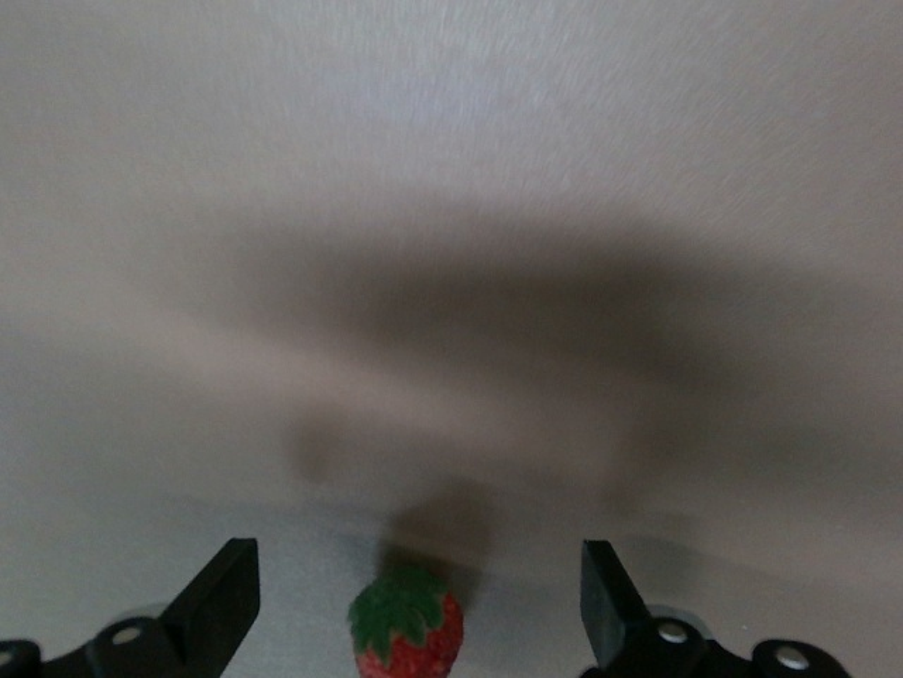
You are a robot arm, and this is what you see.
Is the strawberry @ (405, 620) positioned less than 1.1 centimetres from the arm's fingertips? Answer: No
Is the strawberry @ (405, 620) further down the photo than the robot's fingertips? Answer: Yes
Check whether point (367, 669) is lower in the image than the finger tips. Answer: Yes
